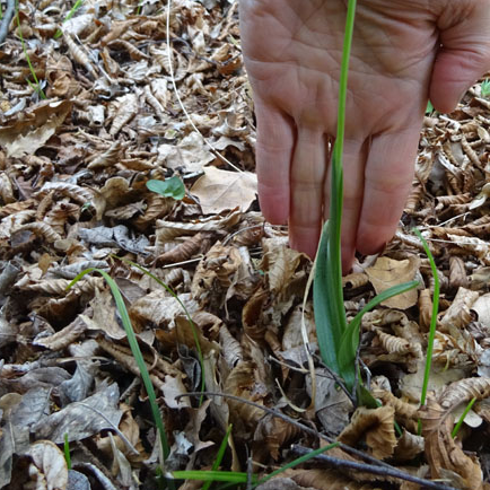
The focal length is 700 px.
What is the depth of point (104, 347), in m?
0.362
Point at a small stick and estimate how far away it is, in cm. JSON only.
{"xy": [360, 455], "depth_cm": 28.9}
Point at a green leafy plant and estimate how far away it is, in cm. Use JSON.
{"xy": [332, 230], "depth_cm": 29.1}
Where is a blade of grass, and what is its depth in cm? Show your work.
Pixel: (134, 351)
Edges: (98, 268), (168, 455)
Apparent span = √((168 − 98)² + (455 − 268)²) = 200 px
True span ≈ 8.9 cm
Distance from the camera = focal length × true span ÷ apparent span = 700 × 8.9 ÷ 200 = 31.1 cm
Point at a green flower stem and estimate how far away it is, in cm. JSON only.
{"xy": [343, 107], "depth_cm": 27.3}
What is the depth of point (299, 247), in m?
0.411
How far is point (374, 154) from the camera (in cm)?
40.6
